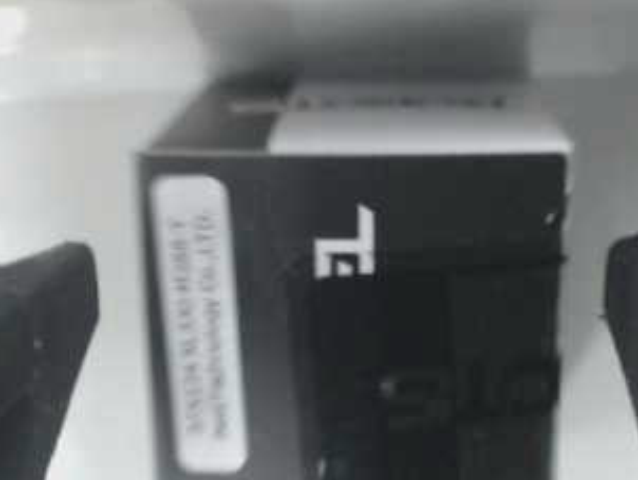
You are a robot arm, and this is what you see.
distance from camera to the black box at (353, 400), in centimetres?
15.5 cm

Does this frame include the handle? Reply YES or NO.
NO

